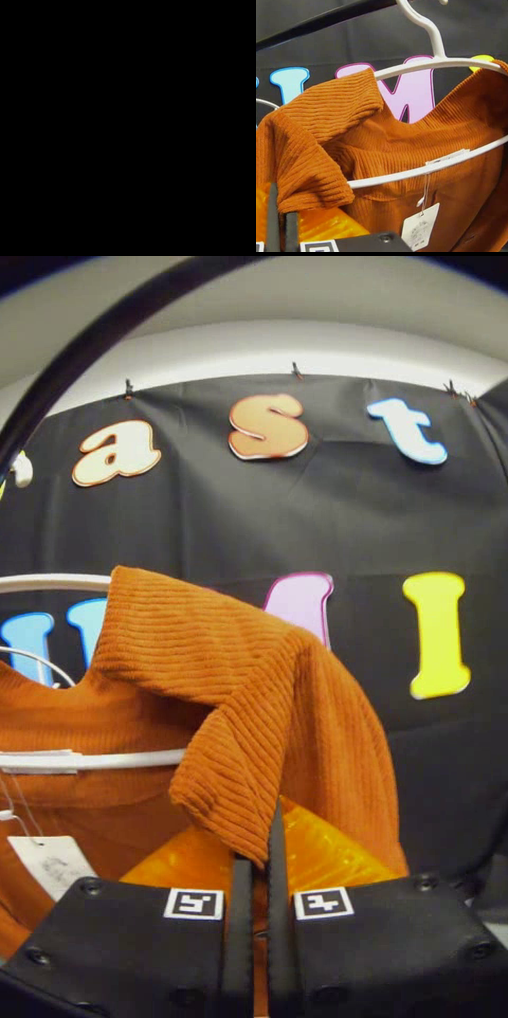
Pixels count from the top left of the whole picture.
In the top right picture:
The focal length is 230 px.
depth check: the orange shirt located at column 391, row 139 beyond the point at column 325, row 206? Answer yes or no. Yes.
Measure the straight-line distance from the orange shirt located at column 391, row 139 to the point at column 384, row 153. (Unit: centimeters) 2.1 centimeters.
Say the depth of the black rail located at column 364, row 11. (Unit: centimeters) 19.6 centimeters.
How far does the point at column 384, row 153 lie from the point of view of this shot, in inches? 8.1 inches.
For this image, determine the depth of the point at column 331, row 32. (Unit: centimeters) 63.1 centimeters.
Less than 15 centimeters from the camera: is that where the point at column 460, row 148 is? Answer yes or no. No.
